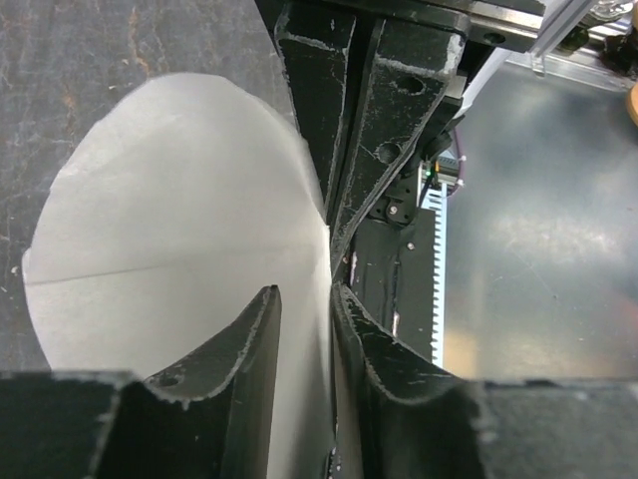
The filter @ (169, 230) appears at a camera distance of 18.5 cm.
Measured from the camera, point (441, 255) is 59.0 cm away.
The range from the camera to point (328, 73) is 12.7 cm.
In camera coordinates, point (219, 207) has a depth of 18.3 cm.
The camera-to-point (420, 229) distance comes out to 59.8 cm.
